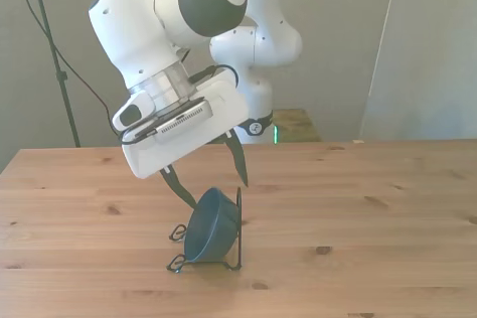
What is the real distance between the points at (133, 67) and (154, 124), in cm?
8.4
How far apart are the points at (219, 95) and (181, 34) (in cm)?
10.0
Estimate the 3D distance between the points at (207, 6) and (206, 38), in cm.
6.3
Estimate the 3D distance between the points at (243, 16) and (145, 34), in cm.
13.7
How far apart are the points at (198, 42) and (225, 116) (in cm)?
11.3
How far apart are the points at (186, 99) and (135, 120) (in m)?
0.082
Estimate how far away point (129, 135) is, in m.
0.567
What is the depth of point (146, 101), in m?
0.545
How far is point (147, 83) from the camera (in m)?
0.537
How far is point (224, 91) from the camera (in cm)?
57.9
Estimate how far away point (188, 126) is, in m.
0.585
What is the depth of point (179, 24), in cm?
54.3
